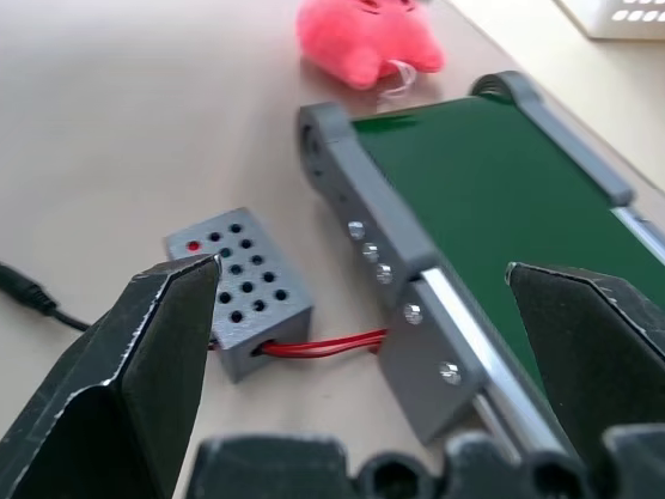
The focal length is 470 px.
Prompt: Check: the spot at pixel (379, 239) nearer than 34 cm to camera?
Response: Yes

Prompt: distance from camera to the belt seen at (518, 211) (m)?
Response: 0.189 m

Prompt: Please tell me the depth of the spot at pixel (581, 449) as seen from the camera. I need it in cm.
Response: 7.8 cm

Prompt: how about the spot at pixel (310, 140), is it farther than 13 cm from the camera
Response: Yes

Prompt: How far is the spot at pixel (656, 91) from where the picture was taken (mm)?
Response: 376 mm

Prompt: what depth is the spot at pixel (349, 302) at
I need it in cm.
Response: 22.5 cm

